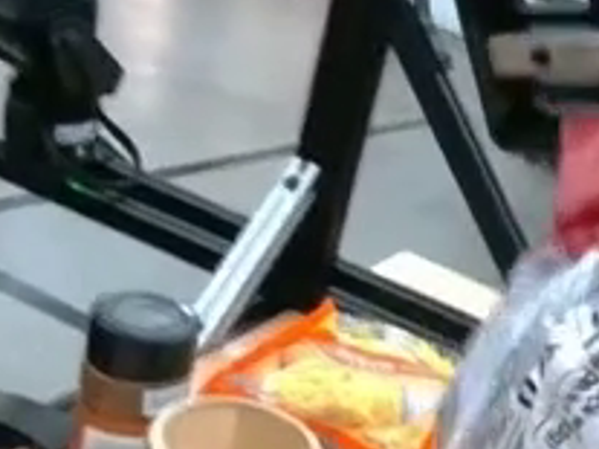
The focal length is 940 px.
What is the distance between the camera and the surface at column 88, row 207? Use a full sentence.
The surface at column 88, row 207 appears at a camera distance of 778 mm.

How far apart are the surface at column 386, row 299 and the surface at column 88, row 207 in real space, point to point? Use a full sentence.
Taking depth into account, the surface at column 386, row 299 and the surface at column 88, row 207 are 240 mm apart.

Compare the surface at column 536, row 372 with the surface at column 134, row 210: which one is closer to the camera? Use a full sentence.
Of the surface at column 134, row 210 and the surface at column 536, row 372, the one nearer the lens is the surface at column 536, row 372.

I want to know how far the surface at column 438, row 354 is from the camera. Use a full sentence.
The camera is separated from the surface at column 438, row 354 by 559 mm.

